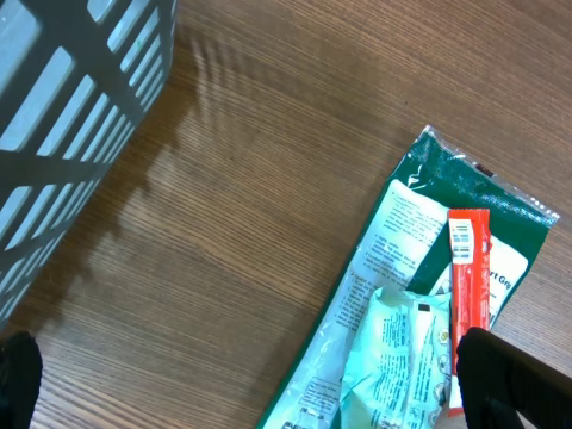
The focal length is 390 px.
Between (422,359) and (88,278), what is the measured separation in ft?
0.803

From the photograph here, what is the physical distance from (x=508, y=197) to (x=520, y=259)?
50mm

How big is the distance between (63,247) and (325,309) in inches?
7.62

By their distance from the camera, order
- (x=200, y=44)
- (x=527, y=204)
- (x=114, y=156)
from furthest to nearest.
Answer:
(x=527, y=204) → (x=200, y=44) → (x=114, y=156)

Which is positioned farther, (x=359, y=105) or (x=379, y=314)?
(x=359, y=105)

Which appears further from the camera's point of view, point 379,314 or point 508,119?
point 508,119

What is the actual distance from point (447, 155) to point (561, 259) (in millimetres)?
140

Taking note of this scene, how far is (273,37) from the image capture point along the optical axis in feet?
0.932

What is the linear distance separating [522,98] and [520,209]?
0.090 meters

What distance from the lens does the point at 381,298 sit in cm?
26.4

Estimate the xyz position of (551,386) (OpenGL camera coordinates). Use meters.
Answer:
(0.047, -0.031, -0.072)

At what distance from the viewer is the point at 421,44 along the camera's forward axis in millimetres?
305

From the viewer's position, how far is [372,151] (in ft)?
0.991

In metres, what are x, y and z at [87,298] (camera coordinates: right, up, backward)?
(-0.144, -0.061, -0.268)

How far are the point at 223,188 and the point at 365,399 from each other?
0.179 meters

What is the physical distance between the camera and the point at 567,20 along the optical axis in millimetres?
327

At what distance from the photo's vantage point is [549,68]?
1.071ft

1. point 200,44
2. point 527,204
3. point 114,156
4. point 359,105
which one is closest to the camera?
point 114,156

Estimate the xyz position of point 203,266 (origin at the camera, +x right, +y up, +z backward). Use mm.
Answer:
(-62, -38, -282)

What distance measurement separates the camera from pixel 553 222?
1.071 ft

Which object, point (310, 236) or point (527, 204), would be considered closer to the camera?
point (310, 236)

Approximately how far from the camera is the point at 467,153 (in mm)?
317

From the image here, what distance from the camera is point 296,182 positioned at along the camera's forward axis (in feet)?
0.959
